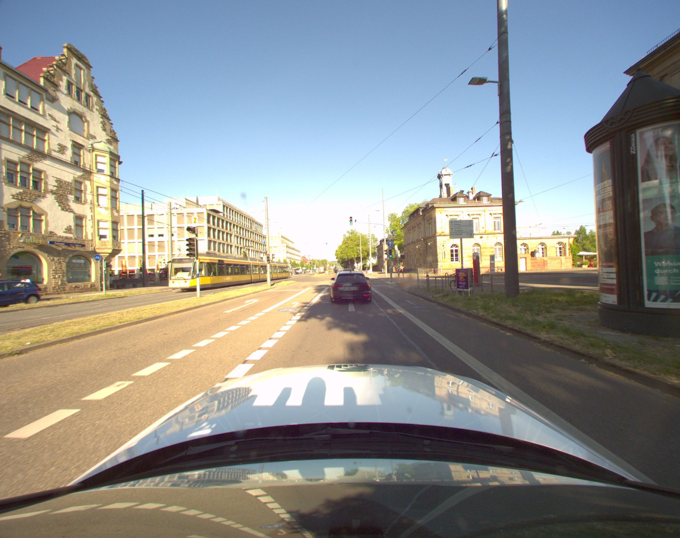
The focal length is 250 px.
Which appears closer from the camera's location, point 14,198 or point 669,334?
point 669,334

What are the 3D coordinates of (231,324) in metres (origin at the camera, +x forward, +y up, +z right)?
(7.21, -1.60, -3.22)

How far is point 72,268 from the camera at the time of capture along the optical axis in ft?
82.4

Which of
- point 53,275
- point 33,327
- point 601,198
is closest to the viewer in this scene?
point 601,198

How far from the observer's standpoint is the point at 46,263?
74.6 feet

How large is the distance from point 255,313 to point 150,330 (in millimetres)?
3081

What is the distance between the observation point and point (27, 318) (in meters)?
9.33

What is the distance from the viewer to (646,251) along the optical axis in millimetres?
4893

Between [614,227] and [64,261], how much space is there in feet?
123

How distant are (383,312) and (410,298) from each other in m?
4.09

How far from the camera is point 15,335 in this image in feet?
19.7

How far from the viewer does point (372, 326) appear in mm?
6837

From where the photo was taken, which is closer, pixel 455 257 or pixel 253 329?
pixel 253 329

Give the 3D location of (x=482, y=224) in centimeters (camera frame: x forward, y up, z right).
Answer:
(3847, 633, 2078)

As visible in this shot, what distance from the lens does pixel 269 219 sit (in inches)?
987

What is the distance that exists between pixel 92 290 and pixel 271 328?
3152 centimetres

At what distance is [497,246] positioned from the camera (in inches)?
1520

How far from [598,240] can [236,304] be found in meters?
12.2

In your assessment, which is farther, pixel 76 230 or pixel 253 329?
pixel 76 230

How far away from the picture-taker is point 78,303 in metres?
14.4

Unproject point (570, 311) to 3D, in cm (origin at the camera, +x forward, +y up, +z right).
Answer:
(716, -122, 636)

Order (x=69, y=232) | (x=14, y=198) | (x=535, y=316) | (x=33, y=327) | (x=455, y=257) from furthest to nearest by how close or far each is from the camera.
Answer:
(x=455, y=257) > (x=69, y=232) > (x=14, y=198) > (x=33, y=327) > (x=535, y=316)

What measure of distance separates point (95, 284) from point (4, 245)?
7.99 metres
